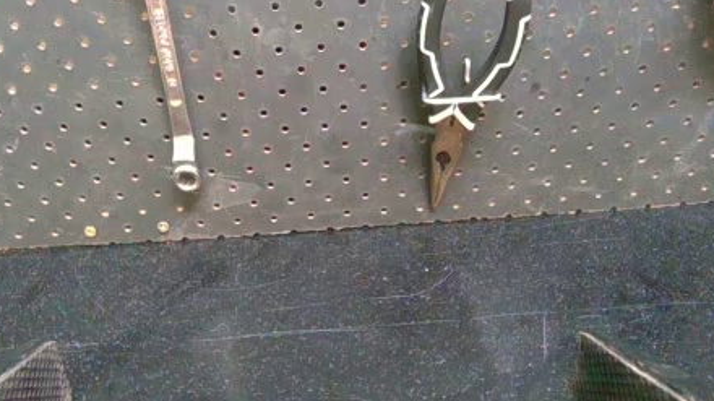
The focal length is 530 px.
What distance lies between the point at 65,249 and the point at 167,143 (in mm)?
114

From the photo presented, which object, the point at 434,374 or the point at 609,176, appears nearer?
the point at 434,374

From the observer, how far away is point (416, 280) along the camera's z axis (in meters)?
0.338

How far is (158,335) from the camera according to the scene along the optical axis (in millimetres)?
296

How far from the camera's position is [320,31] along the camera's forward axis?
314 millimetres

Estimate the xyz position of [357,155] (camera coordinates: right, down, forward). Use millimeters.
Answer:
(0, -31, 357)

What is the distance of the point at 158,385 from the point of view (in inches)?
10.59

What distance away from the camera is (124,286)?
1.080ft

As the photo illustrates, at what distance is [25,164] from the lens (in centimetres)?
32.9

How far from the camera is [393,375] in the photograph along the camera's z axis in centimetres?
27.8

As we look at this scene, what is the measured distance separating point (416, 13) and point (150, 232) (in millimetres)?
233

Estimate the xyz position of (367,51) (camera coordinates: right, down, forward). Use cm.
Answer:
(0.6, -9.3, 32.4)

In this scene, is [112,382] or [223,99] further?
[223,99]

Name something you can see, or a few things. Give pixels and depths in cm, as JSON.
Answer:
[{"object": "wrench", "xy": [163, 36], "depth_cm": 29.4}]

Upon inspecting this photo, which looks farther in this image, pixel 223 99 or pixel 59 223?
pixel 59 223

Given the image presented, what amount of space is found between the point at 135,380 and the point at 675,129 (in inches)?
14.86

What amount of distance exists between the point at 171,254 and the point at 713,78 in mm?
379

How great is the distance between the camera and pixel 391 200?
14.83 inches
